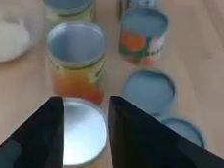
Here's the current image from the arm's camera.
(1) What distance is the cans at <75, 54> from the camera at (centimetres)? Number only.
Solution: 34.1
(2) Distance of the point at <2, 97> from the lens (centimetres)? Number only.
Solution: 46.8
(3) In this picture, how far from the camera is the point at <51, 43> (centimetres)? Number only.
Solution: 34.9
